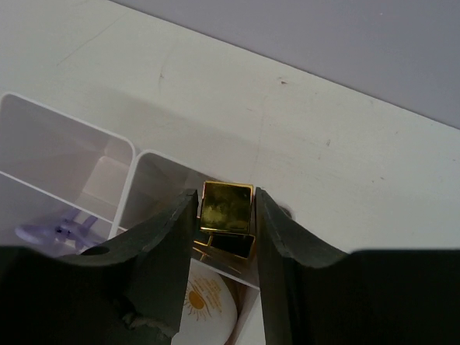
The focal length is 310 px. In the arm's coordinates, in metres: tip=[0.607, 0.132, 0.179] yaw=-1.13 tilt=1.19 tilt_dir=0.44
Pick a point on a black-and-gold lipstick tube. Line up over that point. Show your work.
Black-and-gold lipstick tube: pixel (227, 209)
Where the gripper would land: (225, 196)
Gap right in the picture ≈ 0.002 m
Gap up in the picture ≈ -0.008 m
Picture right, in the arm's axes = (cos(yaw), sin(yaw)) = (cos(-1.13), sin(-1.13)) = (0.427, -0.904)
Picture up, in the arm's axes = (-sin(yaw), cos(yaw)) = (0.904, 0.427)
Move = gap right × picture right + gap up × picture up = 0.002 × (0.427, -0.904) + (-0.008) × (0.904, 0.427) = (-0.006, -0.005) m
Goal = tip + move = (0.607, 0.132) + (-0.006, -0.005) = (0.601, 0.127) m
Length of the move = √((-0.006)² + (-0.005)²) = 0.008 m
Lined up already (within 0.02 m)? 0.008 < 0.02, so yes
